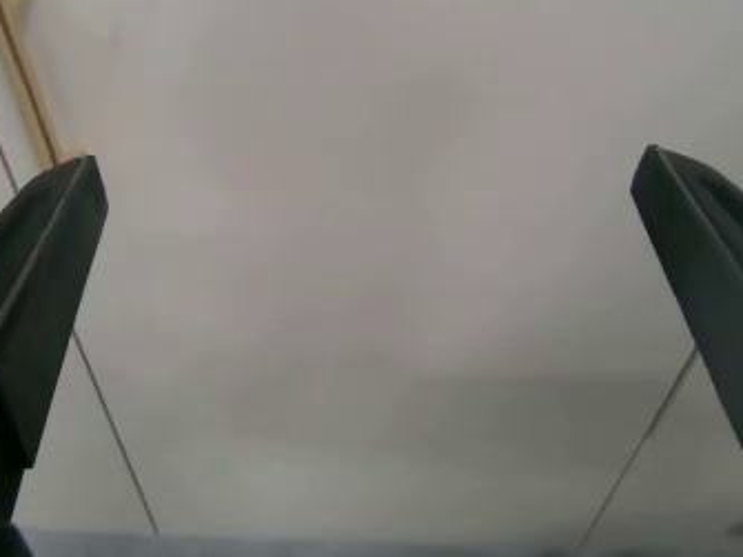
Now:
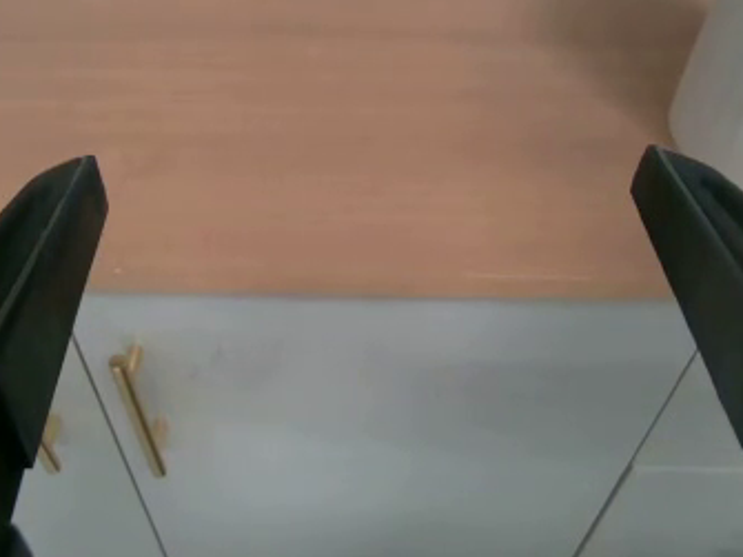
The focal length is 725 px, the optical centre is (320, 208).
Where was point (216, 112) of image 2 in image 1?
out of view
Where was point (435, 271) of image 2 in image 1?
out of view
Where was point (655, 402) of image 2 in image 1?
out of view
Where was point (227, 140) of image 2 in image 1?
out of view
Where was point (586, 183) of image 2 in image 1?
out of view
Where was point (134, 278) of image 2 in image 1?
out of view
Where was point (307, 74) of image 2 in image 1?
out of view
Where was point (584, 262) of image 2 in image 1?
out of view
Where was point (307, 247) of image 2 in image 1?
out of view
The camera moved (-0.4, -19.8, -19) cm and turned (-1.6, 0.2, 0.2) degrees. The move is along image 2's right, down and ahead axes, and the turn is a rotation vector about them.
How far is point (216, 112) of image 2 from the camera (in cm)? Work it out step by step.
In image 1: out of view, so can't triangulate
Estimated depth ~ 51.2 cm
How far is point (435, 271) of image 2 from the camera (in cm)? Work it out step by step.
In image 1: out of view, so can't triangulate
Estimated depth ~ 40.6 cm
